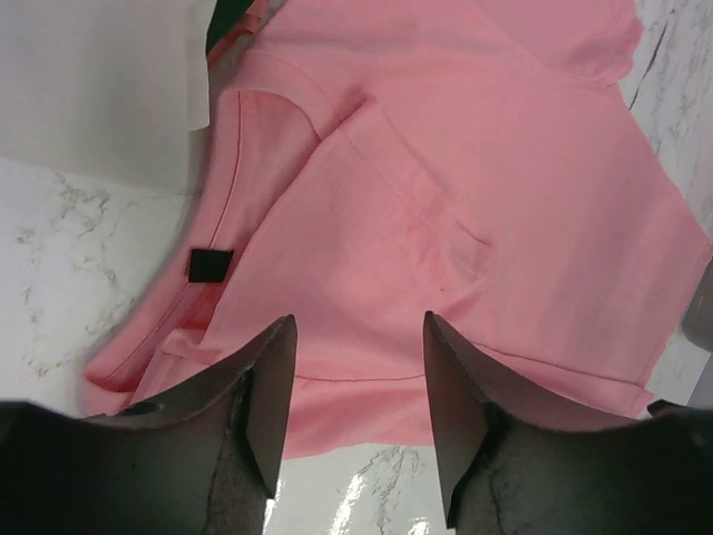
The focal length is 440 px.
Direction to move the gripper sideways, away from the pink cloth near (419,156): left.
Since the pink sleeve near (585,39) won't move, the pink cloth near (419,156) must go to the right in the image to meet it.
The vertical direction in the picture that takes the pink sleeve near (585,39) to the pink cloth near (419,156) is down.
